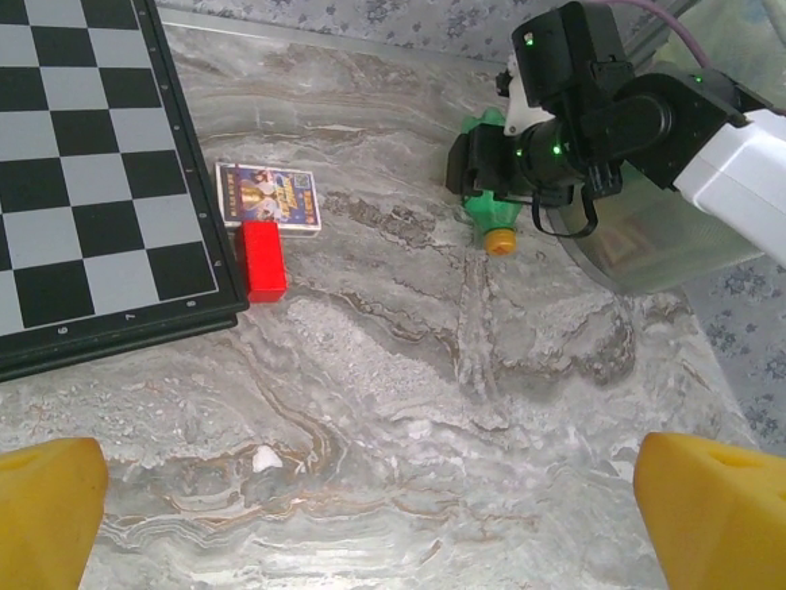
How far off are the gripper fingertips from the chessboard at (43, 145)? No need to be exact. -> 371 millimetres
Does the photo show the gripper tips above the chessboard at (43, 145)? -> no
